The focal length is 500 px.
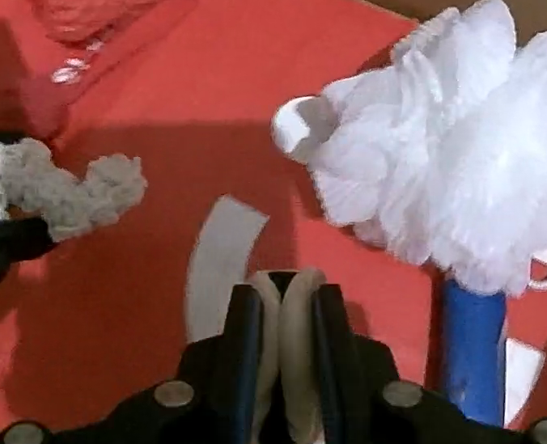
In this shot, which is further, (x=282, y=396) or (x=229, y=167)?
(x=229, y=167)

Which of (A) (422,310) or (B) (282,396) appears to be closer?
(B) (282,396)

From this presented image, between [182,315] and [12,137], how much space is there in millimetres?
85

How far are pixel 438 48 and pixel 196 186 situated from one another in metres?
0.104

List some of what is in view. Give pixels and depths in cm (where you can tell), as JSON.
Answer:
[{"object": "folded beige soft ring", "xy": [295, 340]}, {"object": "blue handle", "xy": [475, 357], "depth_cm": 14.9}]

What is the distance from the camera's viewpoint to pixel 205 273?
17.8 centimetres

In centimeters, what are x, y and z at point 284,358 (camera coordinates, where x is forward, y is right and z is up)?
(10.2, 0.2, -2.9)

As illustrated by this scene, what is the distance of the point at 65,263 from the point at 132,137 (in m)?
0.059

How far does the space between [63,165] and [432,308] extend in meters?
0.159

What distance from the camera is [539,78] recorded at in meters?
0.125

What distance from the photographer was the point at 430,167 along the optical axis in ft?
0.450

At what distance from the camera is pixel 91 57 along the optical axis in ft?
0.723

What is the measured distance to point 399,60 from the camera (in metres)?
0.158

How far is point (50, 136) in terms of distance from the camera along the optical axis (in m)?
0.203

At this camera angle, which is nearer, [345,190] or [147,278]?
[345,190]

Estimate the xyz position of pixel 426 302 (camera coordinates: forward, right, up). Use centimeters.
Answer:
(17.2, 5.5, -3.0)

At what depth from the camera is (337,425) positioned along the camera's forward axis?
72 millimetres

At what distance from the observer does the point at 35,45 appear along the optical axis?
0.731ft
